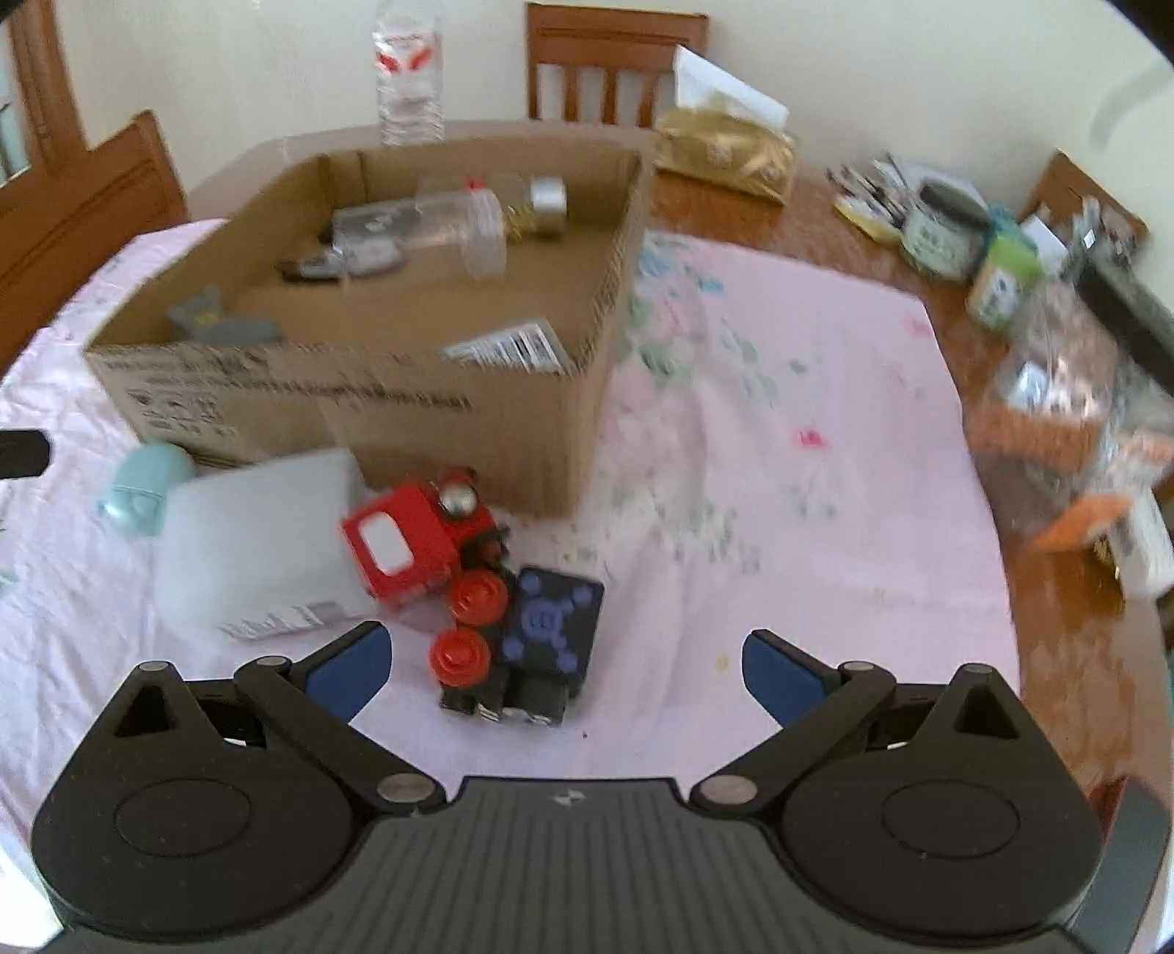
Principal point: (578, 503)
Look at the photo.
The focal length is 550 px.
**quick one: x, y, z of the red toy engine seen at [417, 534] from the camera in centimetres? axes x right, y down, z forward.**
(-4.5, 0.9, 15.9)

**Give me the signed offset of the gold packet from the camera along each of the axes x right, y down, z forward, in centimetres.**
(13.1, -31.7, 39.9)

